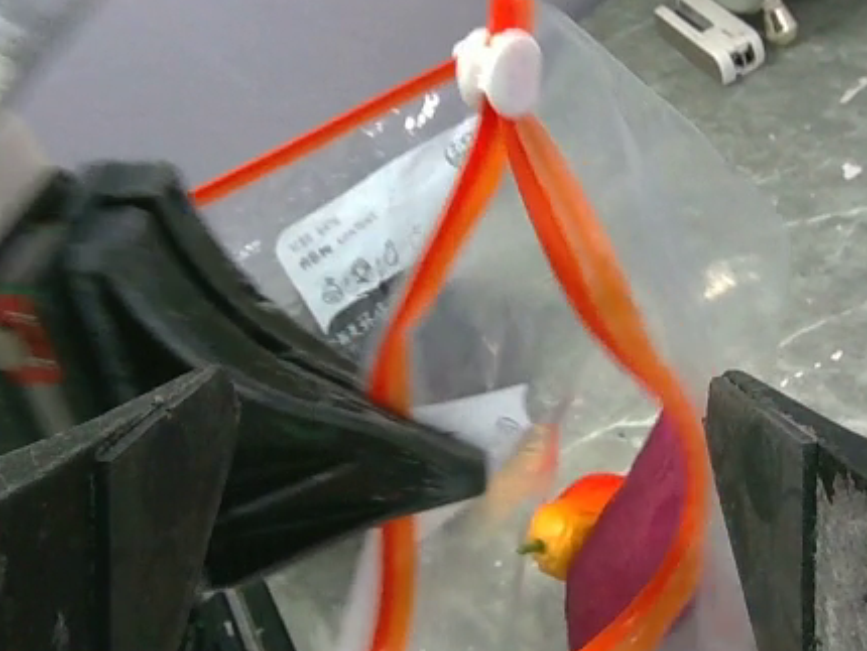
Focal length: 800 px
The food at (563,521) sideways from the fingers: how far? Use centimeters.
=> 2.9 cm to the right
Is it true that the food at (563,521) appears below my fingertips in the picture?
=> yes
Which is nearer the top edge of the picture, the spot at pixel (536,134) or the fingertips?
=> the spot at pixel (536,134)
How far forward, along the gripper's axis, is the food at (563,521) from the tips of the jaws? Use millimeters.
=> about 54 mm
